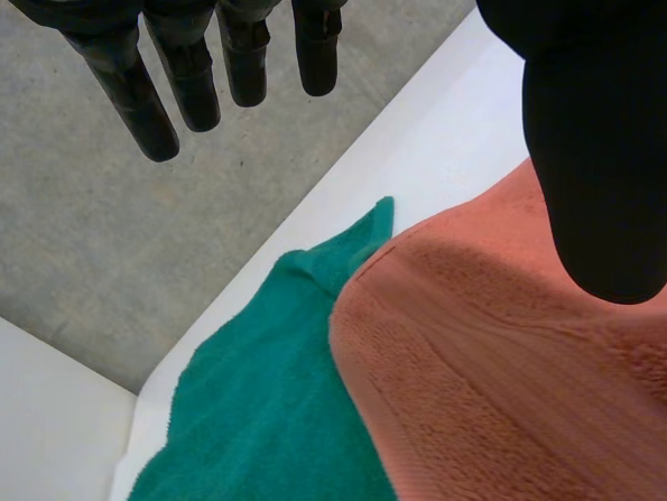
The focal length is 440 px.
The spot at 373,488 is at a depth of 18.8 cm.
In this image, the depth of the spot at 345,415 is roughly 22.6 cm.
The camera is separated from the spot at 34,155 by 53.9 cm.
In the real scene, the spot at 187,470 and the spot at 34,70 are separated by 50.1 cm, point to point.
